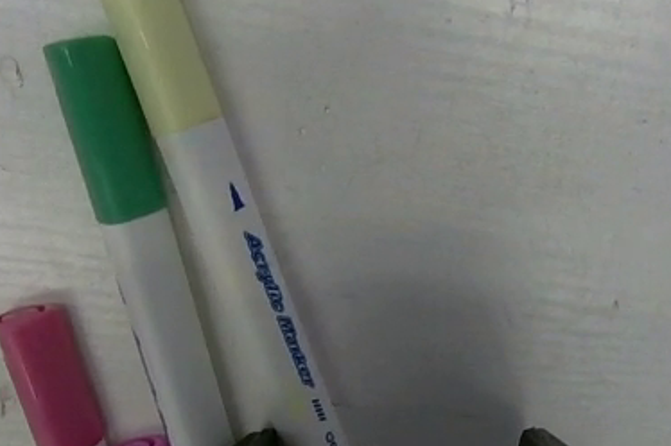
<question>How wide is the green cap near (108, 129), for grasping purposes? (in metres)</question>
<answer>approx. 0.012 m</answer>
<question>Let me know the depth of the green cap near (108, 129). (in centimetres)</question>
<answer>approx. 12.0 cm</answer>
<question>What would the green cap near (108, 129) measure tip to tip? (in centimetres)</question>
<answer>approx. 3.0 cm</answer>
